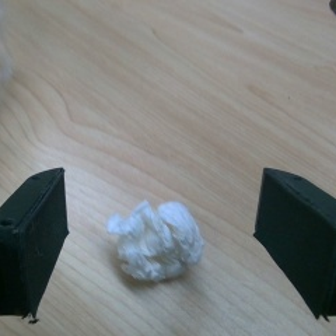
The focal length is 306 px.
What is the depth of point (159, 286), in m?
0.15
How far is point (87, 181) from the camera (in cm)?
18.0
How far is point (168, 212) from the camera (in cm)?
14.1
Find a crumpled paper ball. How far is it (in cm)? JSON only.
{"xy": [157, 240], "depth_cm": 13.6}
